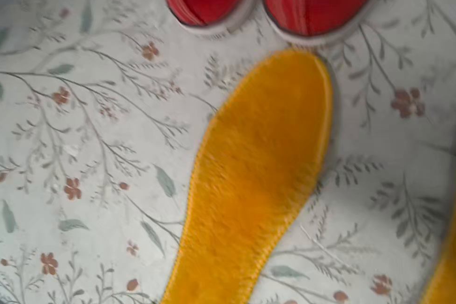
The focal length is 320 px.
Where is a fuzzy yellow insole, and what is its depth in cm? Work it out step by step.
Position in the image: (262, 149)
Opposite edges: (188, 203), (280, 237)
Size in pixels = sqrt((280 - 188)^2 + (237 - 203)^2) = 98 px
Actual size: about 6.6 cm
Distance = focal length * actual size / size in pixels = 320 * 6.6 / 98 = 21.6 cm
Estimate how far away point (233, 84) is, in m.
0.229
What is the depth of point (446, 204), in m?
0.186
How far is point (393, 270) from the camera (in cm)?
19.2
